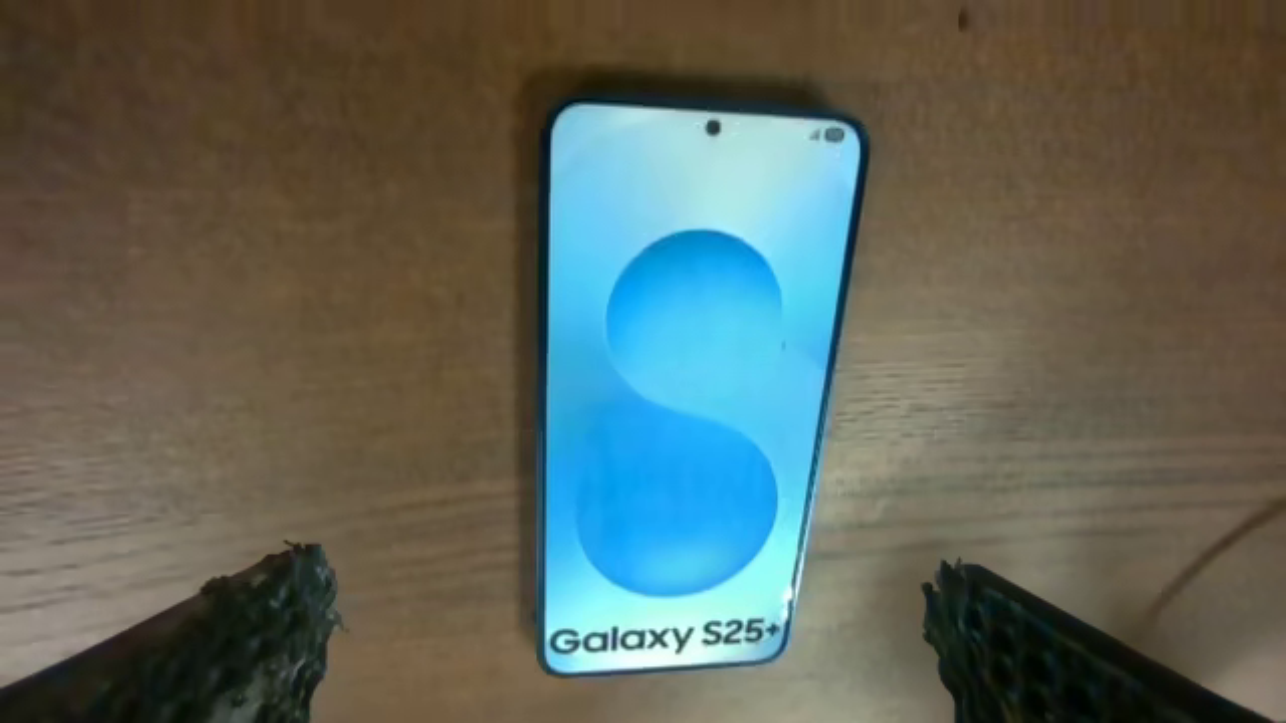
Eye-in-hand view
the phone depth (from camera) ... 15 cm
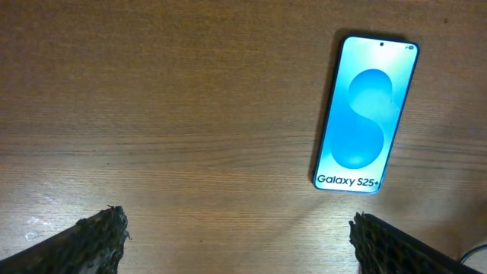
the phone depth (from camera) ... 23 cm
